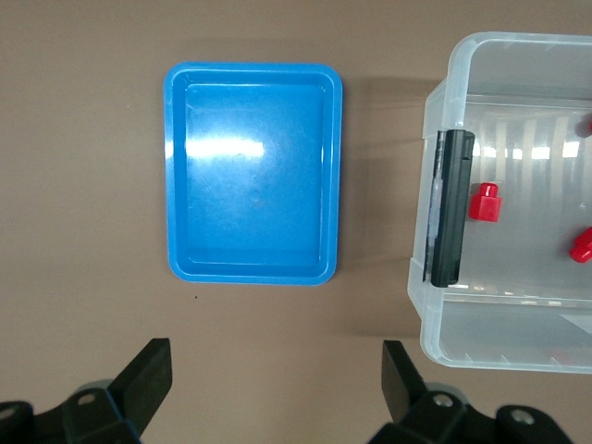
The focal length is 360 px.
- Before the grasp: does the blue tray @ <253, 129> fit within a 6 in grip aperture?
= no
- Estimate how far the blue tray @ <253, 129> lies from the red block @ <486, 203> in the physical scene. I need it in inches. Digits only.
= 14.6
